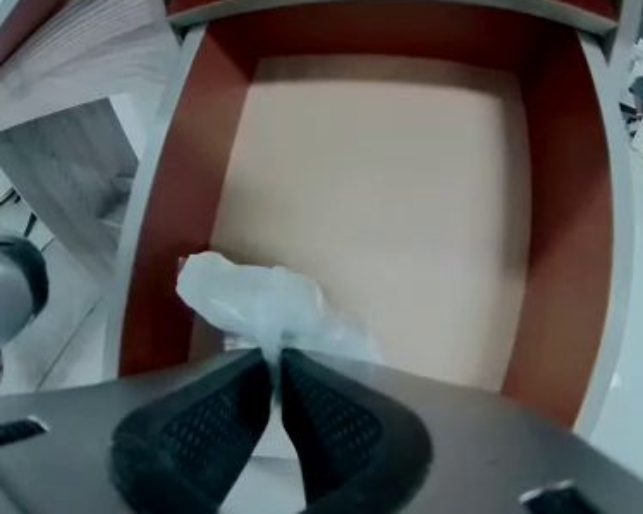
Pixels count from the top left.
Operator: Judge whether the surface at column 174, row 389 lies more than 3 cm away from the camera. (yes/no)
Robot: Yes
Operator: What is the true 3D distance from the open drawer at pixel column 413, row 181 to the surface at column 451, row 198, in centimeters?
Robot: The distance is about 2.2 cm.
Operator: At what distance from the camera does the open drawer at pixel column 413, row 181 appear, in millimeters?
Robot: Close to 133 mm.
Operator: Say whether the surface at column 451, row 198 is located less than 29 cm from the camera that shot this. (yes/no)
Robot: Yes
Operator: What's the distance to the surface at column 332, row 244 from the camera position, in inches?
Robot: Depth: 5.5 in.
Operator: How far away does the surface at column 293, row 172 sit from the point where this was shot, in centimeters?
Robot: 14.4 cm from the camera.
